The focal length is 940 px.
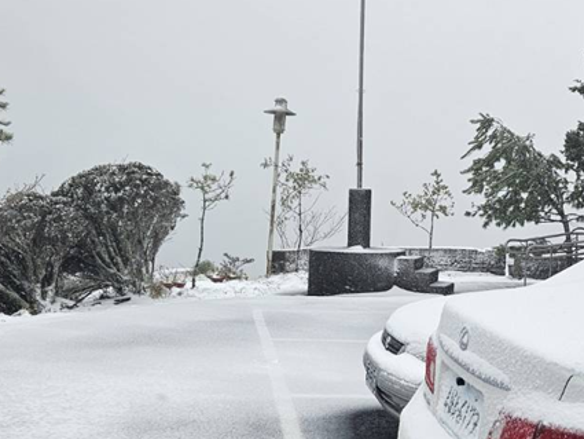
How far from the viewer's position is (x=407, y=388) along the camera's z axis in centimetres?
527

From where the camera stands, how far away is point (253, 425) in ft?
20.5

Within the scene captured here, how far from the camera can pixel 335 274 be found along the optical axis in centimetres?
1646

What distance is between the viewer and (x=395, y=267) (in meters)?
17.1

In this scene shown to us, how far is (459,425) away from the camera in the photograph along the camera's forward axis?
116 inches

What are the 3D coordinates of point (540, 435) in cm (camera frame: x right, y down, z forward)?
(64, 55, 235)

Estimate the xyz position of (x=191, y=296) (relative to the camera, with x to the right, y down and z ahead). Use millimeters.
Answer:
(-1774, 1392, 17393)

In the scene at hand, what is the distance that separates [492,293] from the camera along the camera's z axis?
369 cm

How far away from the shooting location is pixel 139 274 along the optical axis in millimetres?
17440

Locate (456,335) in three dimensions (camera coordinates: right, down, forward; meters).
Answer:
(0.58, 0.40, 3.22)

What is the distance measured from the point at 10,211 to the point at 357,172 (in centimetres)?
784

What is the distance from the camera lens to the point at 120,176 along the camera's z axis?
16.9m

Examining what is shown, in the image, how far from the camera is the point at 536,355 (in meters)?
2.53
